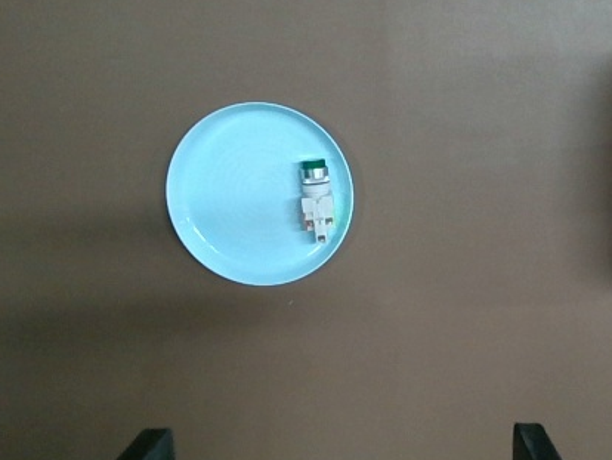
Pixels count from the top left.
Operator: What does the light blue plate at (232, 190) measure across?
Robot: 18.5 cm
